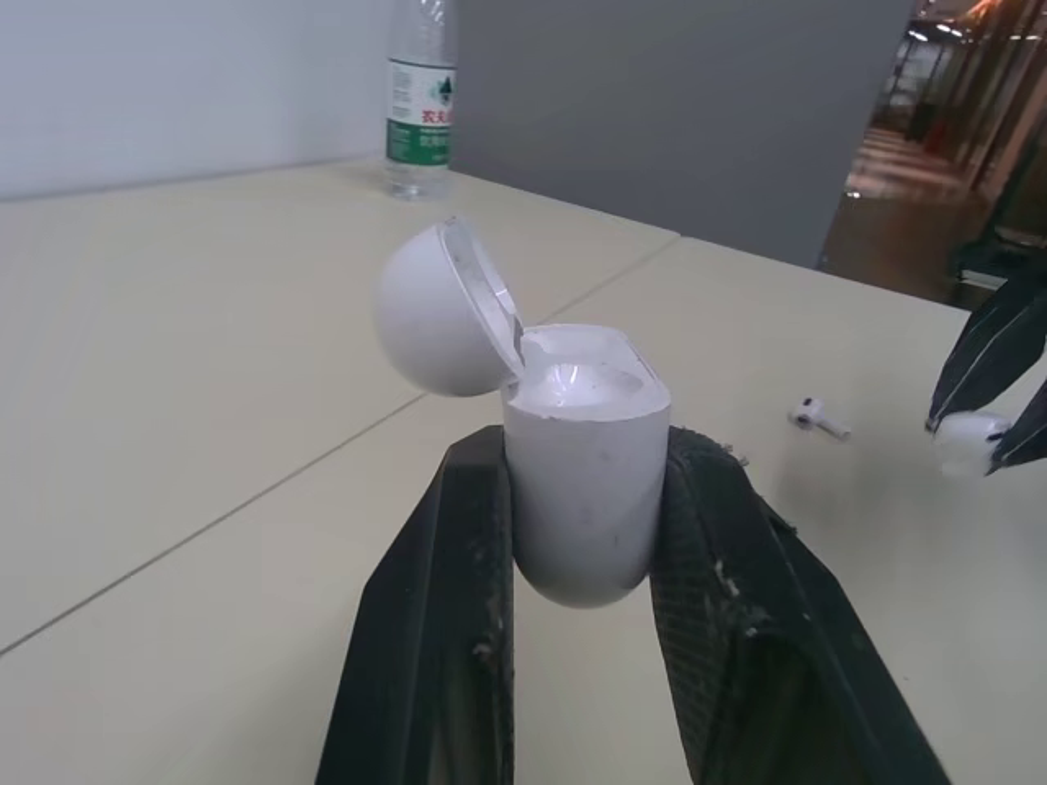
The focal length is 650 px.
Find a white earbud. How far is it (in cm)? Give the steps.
Pixel: (969, 437)
Edges: (973, 412), (973, 476)
Apparent size = 476 - 412 = 64 px
True size: about 1.7 cm
Depth = focal length * true size / apparent size = 650 * 1.7 / 64 = 17.3 cm
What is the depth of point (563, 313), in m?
0.447
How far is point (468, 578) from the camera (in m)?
0.063
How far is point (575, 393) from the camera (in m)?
0.076
